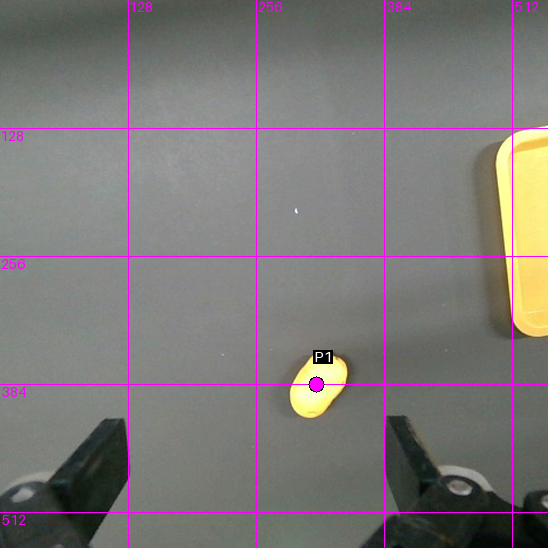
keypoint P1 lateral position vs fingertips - 2.0in to the right.
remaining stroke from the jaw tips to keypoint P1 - 16.0in.
